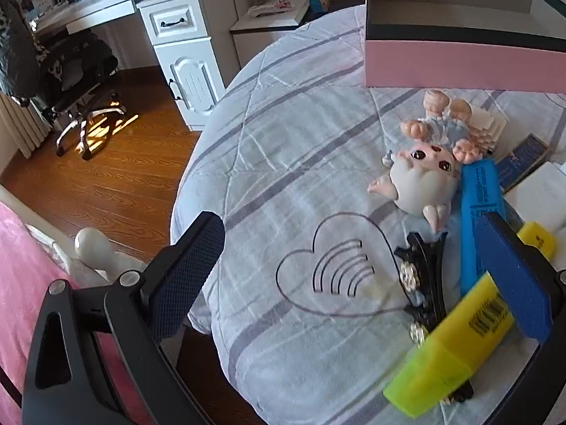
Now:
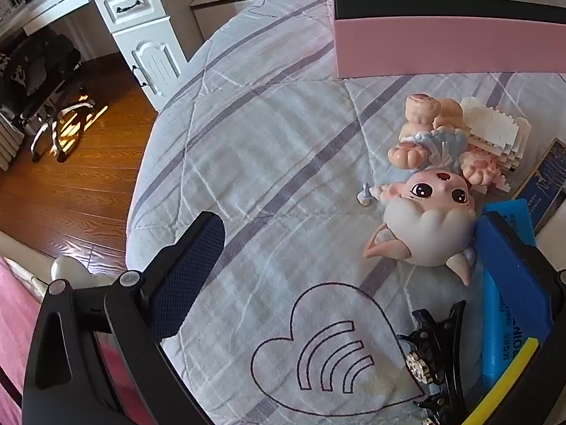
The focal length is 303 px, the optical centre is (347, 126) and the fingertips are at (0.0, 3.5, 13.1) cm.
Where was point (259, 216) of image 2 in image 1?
[298, 169]
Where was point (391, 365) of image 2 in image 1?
[387, 276]
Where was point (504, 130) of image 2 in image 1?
[484, 120]
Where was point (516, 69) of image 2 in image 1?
[508, 88]
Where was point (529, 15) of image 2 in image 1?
[524, 44]
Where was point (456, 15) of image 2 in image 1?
[463, 42]
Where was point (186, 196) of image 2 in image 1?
[242, 152]
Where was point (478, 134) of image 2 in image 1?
[473, 125]
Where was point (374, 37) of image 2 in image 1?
[394, 55]
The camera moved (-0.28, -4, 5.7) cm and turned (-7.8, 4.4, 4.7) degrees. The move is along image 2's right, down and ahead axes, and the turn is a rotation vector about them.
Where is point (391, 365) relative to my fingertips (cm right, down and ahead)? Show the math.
In image 1: (387, 276)
Lens distortion: too large to triangulate
Estimated depth ≈ 9.2 cm
Right of the camera ≈ 1.8 cm
Down from the camera ≈ 9.6 cm
Offset = (right, down, depth) - fingertips = (1.8, 9.6, 9.2) - (0.0, 3.5, 13.1) = (1.8, 6.1, -3.9) cm
Between the fingers? no
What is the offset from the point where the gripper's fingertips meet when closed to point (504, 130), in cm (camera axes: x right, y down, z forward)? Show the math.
In image 1: (484, 120)
Lens distortion: large, but it has little effect on this depth
With the camera's turn undone = (484, 120) rotated by (7.8, -4.4, -4.7) degrees = (456, 69)
Disparity in y = 69 - 130 = -61 px
Pixels from centre = 69 - 126 = -57 px
Depth = (focal length × move down - pixels from centre × move ahead) / disparity = (303 × (-4) - (-57) × 5.7) / (-61) = (-1212 - (-324.9)) / (-61) = -887.1 / (-61) = 14.5 cm
Right of the camera ≈ 8.3 cm
Down from the camera ≈ 0.2 cm
Offset = (right, down, depth) - fingertips = (8.3, 0.2, 14.5) - (0.0, 3.5, 13.1) = (8.3, -3.3, 1.4) cm
Between the fingers? no
